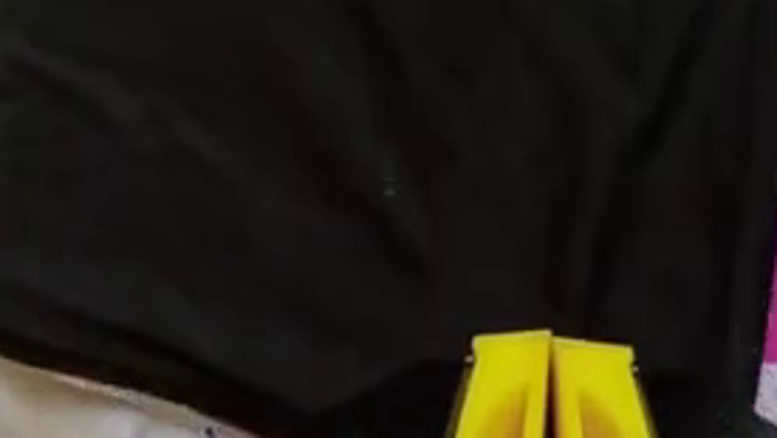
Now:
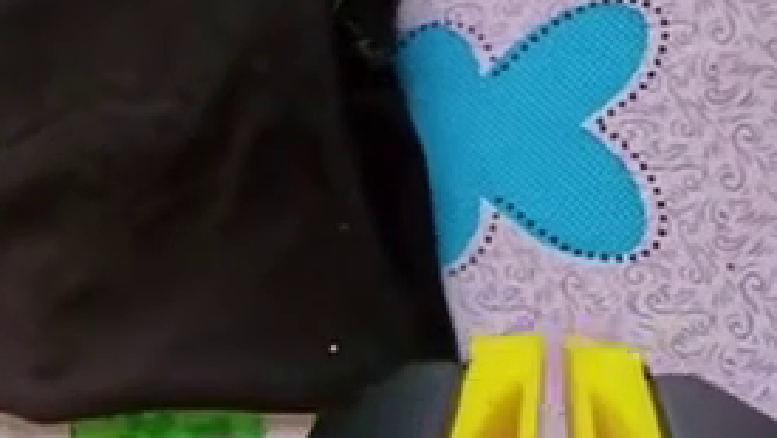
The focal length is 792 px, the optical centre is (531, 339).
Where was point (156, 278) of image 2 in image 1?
out of view
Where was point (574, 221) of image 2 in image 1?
out of view
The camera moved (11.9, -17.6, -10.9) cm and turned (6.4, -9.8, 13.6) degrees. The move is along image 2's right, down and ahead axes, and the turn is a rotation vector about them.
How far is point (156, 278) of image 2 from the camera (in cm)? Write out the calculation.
Same point in image 1: out of view, so can't triangulate
Depth by eye ≈ 36.5 cm
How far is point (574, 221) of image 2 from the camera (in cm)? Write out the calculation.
Same point in image 1: out of view, so can't triangulate
Depth by eye ≈ 27.7 cm
